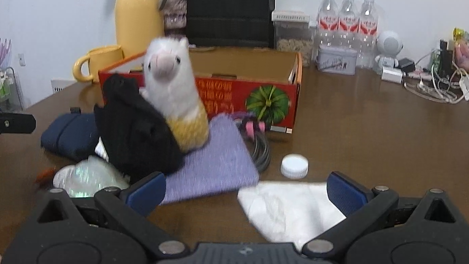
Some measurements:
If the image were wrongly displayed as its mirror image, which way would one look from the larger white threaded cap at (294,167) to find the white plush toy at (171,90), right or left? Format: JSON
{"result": "right"}
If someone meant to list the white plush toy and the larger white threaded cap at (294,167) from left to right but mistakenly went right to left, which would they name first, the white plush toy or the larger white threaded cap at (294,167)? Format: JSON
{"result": "the larger white threaded cap"}
